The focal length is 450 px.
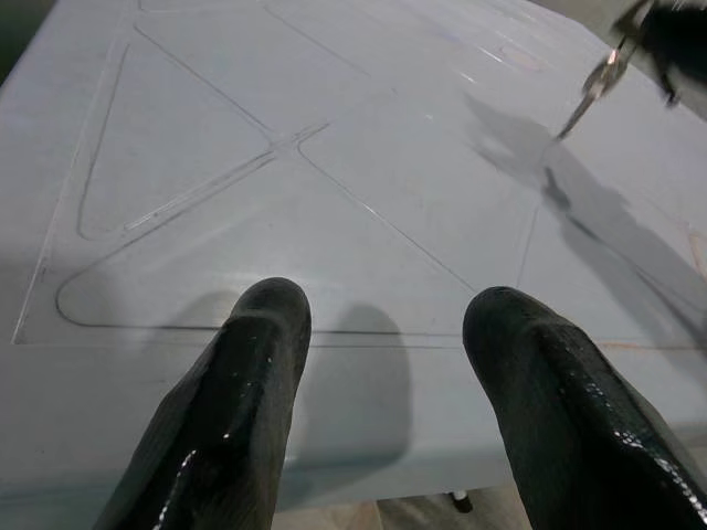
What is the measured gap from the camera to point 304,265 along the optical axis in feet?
0.48

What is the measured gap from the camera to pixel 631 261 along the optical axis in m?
0.23

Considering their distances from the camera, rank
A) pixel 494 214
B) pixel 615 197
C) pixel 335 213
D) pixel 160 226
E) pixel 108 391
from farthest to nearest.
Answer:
pixel 615 197 → pixel 494 214 → pixel 335 213 → pixel 160 226 → pixel 108 391

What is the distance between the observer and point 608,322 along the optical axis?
189 mm

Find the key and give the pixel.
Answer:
(592, 93)

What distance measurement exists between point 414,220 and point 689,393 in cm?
12.9

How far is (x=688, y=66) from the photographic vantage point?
0.697ft

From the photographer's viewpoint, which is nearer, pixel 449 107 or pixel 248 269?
pixel 248 269

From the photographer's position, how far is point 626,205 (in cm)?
28.6

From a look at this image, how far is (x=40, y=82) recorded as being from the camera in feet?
0.53

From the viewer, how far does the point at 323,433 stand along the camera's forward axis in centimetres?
10.8

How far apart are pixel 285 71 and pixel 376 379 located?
187mm

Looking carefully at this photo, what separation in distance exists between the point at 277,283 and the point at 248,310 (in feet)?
0.05

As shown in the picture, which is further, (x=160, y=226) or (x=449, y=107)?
(x=449, y=107)

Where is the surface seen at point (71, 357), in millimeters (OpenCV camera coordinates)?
(-64, 20, 100)

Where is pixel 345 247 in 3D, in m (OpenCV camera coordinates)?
(-0.004, -0.007, 0.159)

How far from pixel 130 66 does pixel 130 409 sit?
15.7cm

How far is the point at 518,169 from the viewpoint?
0.862 ft
